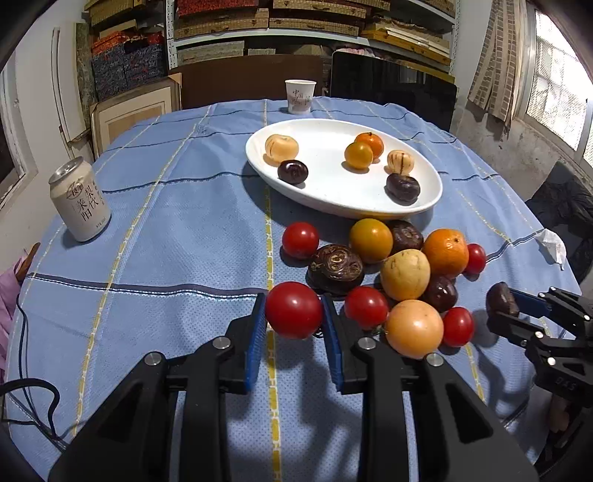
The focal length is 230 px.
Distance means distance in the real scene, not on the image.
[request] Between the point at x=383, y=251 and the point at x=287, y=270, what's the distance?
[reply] Just about 79 millimeters.
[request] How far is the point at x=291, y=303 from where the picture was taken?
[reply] Roughly 106 millimeters from the viewpoint.
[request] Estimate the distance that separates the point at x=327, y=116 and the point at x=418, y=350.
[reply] I get 523 millimeters.
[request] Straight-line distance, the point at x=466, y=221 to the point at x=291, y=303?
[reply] Around 268 millimeters, point to point.
